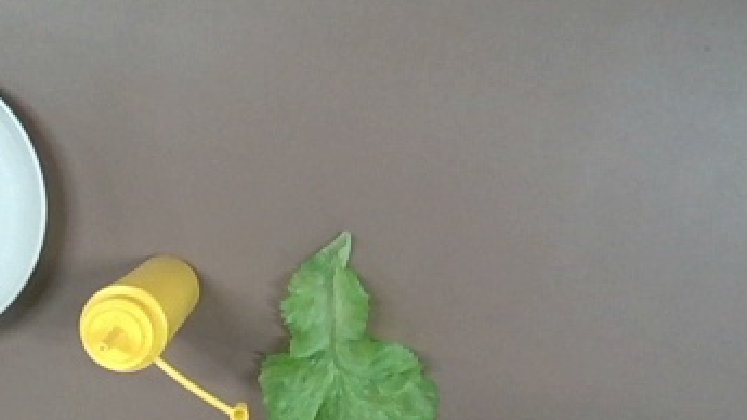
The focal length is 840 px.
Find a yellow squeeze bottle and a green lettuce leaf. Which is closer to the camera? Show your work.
Yellow squeeze bottle: pixel (130, 321), depth ≈ 43.3 cm
Green lettuce leaf: pixel (351, 399), depth ≈ 57.9 cm
Compare the depths: 43.3 < 57.9
Answer: yellow squeeze bottle
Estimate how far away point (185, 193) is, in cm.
57.4
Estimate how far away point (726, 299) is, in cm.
57.3
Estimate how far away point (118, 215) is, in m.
0.578
